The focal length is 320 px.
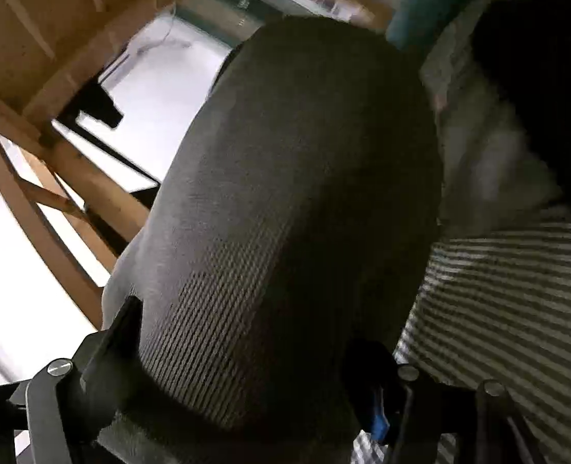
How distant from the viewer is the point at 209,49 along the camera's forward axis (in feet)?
6.64

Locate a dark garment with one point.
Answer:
[570, 103]

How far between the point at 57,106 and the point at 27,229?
47.2cm

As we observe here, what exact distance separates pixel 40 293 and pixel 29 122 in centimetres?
175.7

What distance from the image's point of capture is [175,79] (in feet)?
6.59

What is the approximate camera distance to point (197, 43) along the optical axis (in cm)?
203.1

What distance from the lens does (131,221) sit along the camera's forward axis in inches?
27.87

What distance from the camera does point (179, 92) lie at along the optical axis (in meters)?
2.01

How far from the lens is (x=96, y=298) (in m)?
0.44

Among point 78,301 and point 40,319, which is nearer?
point 78,301

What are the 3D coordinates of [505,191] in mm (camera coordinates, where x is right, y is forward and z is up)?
(296, 347, 52)

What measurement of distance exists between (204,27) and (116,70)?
743mm

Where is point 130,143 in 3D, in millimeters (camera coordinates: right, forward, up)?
(-1055, 1952, 622)

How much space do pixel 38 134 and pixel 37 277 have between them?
169.8cm

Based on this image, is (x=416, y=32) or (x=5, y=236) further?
(x=5, y=236)

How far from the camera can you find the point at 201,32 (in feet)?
6.41

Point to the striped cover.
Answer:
[519,319]

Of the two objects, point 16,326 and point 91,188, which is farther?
point 16,326

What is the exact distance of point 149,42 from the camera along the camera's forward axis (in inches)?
78.12
